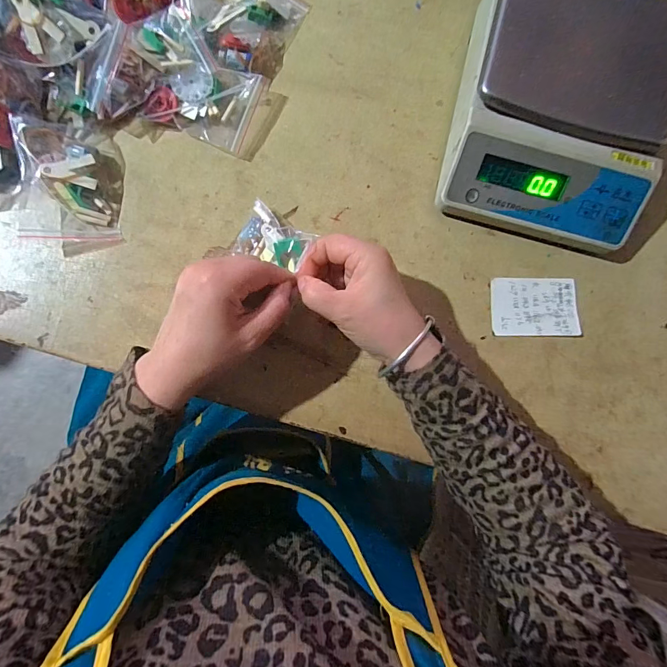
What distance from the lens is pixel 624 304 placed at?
1.373 ft

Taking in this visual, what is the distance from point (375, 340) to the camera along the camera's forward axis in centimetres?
30.7

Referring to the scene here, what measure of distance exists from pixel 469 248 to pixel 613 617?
29.9 cm

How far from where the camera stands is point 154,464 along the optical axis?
1.021 ft

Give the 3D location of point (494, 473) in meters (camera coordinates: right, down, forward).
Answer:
(0.128, 0.108, 0.327)

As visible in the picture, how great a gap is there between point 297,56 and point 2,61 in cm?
27.4

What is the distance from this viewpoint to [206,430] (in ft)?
1.594

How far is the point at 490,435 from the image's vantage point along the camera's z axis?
32.2 cm

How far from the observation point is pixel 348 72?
0.389m

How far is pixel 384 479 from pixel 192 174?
41.2 cm

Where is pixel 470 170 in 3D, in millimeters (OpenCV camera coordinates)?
(130, -157, 359)

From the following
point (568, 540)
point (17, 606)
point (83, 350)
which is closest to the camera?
point (17, 606)

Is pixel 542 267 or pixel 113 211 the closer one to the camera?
pixel 113 211

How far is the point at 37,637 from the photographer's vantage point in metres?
0.240

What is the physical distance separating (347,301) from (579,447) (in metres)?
0.292

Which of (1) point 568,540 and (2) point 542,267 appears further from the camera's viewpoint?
(2) point 542,267

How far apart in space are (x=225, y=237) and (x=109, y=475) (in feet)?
0.736

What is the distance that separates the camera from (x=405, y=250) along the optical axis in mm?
392

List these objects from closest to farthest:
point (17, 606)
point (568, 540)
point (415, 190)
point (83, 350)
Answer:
1. point (17, 606)
2. point (568, 540)
3. point (83, 350)
4. point (415, 190)

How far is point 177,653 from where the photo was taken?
21.9cm

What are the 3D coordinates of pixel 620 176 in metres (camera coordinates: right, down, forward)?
(0.265, -0.147, 0.357)

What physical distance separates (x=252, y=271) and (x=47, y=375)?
3.467ft

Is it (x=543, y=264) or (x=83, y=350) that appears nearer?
(x=83, y=350)
